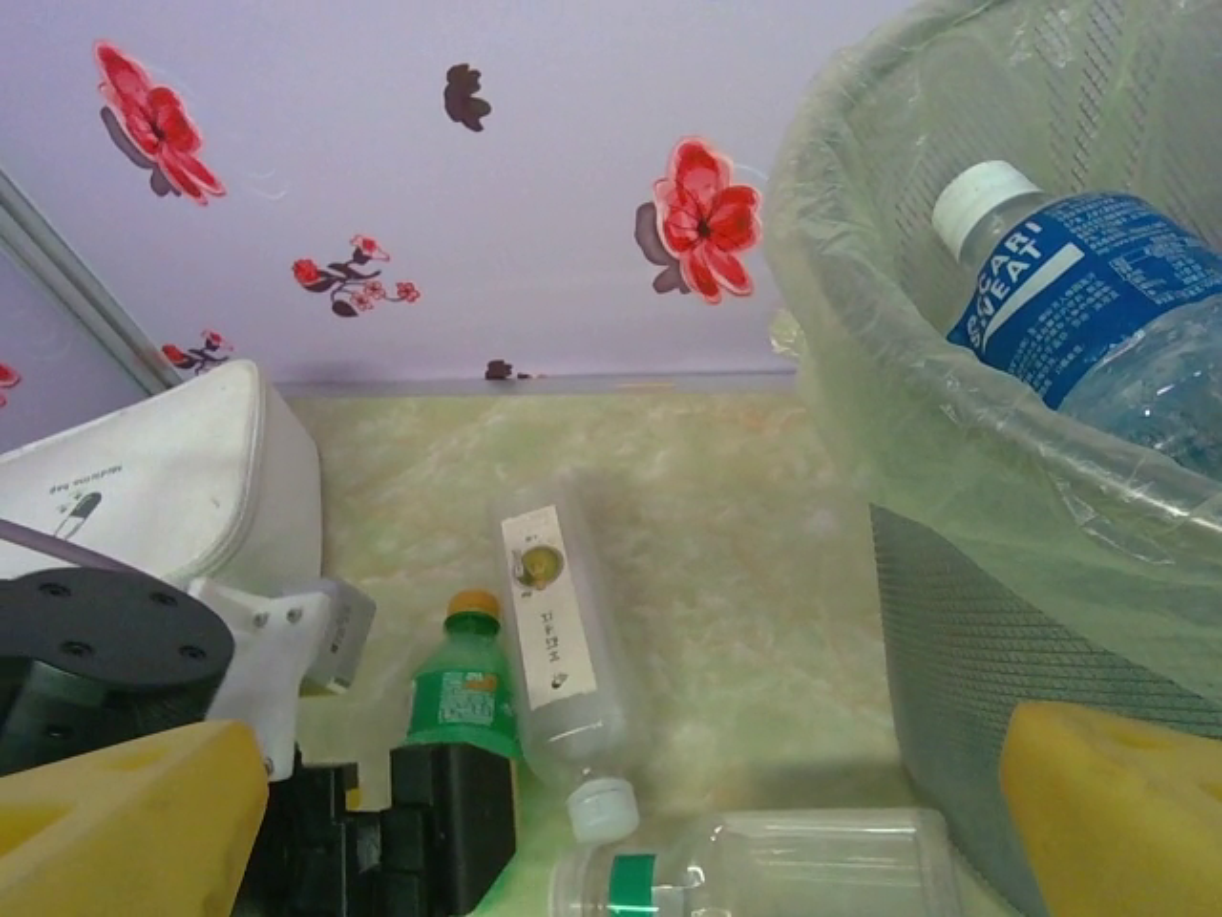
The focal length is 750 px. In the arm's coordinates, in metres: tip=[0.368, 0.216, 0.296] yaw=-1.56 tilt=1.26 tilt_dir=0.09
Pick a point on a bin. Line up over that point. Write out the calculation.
Bin: pixel (1051, 553)
Going straight down, the gripper lands: below the picture
Gap right in the picture ≈ 0.066 m
Gap up in the picture ≈ 0.033 m
Picture right, in the arm's axes = (cos(yaw), sin(yaw)) = (cos(-1.56), sin(-1.56)) = (0.011, -1.000)
Picture up, in the arm's axes = (-sin(yaw), cos(yaw)) = (1.000, 0.011)
Move = gap right * picture right + gap up * picture up = 0.066 * (0.011, -1.000) + 0.033 * (1.000, 0.011) = (0.034, -0.066) m
Goal = tip + move = (0.368, 0.216) + (0.034, -0.066) = (0.402, 0.150) m
Length of the move = sqrt(0.034^2 + (-0.066)^2) = 0.074 m
Lined up to begin with (within 0.02 m)? 0.074 >= 0.02, so no
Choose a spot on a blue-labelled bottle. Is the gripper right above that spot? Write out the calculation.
Blue-labelled bottle: pixel (1096, 304)
Going straight down, the gripper lands: below the picture
Gap right in the picture ≈ 0.115 m
Gap up in the picture ≈ 0.120 m
Picture right, in the arm's axes = (cos(yaw), sin(yaw)) = (cos(-1.56), sin(-1.56)) = (0.011, -1.000)
Picture up, in the arm's axes = (-sin(yaw), cos(yaw)) = (1.000, 0.011)
Move = gap right * picture right + gap up * picture up = 0.115 * (0.011, -1.000) + 0.120 * (1.000, 0.011) = (0.121, -0.114) m
Goal = tip + move = (0.368, 0.216) + (0.121, -0.114) = (0.489, 0.102) m
Length of the move = sqrt(0.121^2 + (-0.114)^2) = 0.166 m
Lined up (within 0.02 m)? 0.166 >= 0.02, so no
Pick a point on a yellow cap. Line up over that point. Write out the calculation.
Yellow cap: pixel (472, 600)
Going straight down, the gripper lands: below the picture
Gap right in the picture ≈ -0.146 m
Gap up in the picture ≈ 0.209 m
Picture right, in the arm's axes = (cos(yaw), sin(yaw)) = (cos(-1.56), sin(-1.56)) = (0.011, -1.000)
Picture up, in the arm's axes = (-sin(yaw), cos(yaw)) = (1.000, 0.011)
Move = gap right * picture right + gap up * picture up = -0.146 * (0.011, -1.000) + 0.209 * (1.000, 0.011) = (0.207, 0.148) m
Goal = tip + move = (0.368, 0.216) + (0.207, 0.148) = (0.575, 0.364) m
Length of the move = sqrt(0.207^2 + 0.148^2) = 0.254 m
Lined up to begin with (within 0.02 m)? 0.254 >= 0.02, so no
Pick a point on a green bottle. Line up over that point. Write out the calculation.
Green bottle: pixel (461, 688)
Going straight down, the gripper lands: below the picture
Gap right in the picture ≈ -0.137 m
Gap up in the picture ≈ 0.145 m
Picture right, in the arm's axes = (cos(yaw), sin(yaw)) = (cos(-1.56), sin(-1.56)) = (0.011, -1.000)
Picture up, in the arm's axes = (-sin(yaw), cos(yaw)) = (1.000, 0.011)
Move = gap right * picture right + gap up * picture up = -0.137 * (0.011, -1.000) + 0.145 * (1.000, 0.011) = (0.143, 0.139) m
Goal = tip + move = (0.368, 0.216) + (0.143, 0.139) = (0.511, 0.355) m
Length of the move = sqrt(0.143^2 + 0.139^2) = 0.199 m
Lined up to begin with (within 0.02 m)? 0.199 >= 0.02, so no
